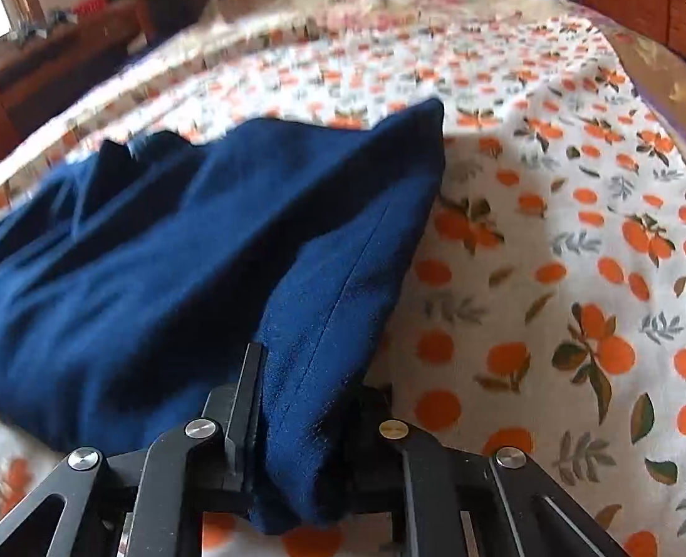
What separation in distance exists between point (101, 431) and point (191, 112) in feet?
1.620

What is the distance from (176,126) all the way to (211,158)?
240 millimetres

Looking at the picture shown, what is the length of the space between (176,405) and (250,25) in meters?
1.157

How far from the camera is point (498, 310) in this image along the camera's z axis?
215 millimetres

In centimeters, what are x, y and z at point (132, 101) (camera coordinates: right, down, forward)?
(-36.4, -31.2, 57.2)

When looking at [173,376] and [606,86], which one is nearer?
[173,376]

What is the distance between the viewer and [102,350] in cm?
15.8

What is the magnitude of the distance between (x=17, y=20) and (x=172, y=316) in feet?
6.887

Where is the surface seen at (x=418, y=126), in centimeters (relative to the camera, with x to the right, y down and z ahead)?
(5.8, -11.1, 27.4)

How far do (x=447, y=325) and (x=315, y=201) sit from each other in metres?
0.104

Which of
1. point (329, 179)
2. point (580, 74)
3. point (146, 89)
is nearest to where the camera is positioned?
point (329, 179)

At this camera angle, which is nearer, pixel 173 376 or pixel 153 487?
pixel 153 487

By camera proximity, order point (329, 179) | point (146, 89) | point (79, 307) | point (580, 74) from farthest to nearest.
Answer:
point (146, 89), point (580, 74), point (329, 179), point (79, 307)

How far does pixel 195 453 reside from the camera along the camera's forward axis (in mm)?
72

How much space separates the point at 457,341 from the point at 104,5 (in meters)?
2.080

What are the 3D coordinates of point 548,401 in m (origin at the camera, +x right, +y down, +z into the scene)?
(0.103, 0.061, 0.171)

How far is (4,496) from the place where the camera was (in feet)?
0.490

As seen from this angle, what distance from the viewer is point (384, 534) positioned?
144mm

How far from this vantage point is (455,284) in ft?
0.765

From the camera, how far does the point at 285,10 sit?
1100 mm

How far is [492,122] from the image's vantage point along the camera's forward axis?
37.7 centimetres

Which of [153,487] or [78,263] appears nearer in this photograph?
[153,487]

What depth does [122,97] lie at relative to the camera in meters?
0.558
